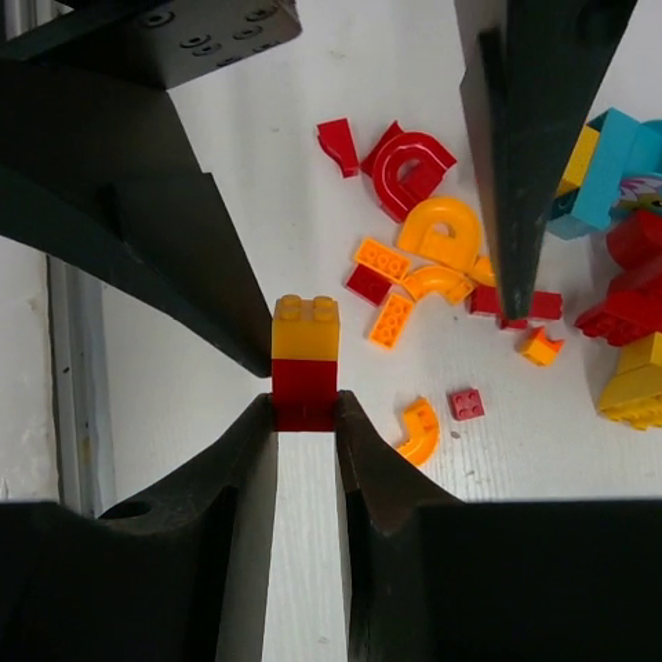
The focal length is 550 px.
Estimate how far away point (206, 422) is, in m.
0.328
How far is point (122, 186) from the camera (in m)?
0.099
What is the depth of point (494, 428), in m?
0.328
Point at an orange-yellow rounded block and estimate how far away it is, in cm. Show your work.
Position in the image: (442, 228)
Edge pixels: (433, 260), (456, 199)
Span in the image = √((456 − 433)² + (260 − 199)²) = 65 px
Physical span ≈ 4.0 cm
Depth = focal length × physical span ÷ span in the image = 550 × 4.0 ÷ 65 = 33.8 cm
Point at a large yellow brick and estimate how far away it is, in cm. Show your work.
Position in the image: (304, 324)
Edge pixels: (274, 326), (338, 329)
Span in the image = √((338 − 274)² + (329 − 326)²) = 64 px
Physical span ≈ 1.5 cm
Depth = focal length × physical span ÷ span in the image = 550 × 1.5 ÷ 64 = 12.9 cm
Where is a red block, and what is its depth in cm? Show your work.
Position in the image: (371, 286)
Edge pixels: (351, 273), (385, 295)
Span in the image = √((385 − 351)² + (295 − 273)²) = 40 px
Physical span ≈ 2.4 cm
Depth = focal length × physical span ÷ span in the image = 550 × 2.4 ÷ 40 = 33.0 cm
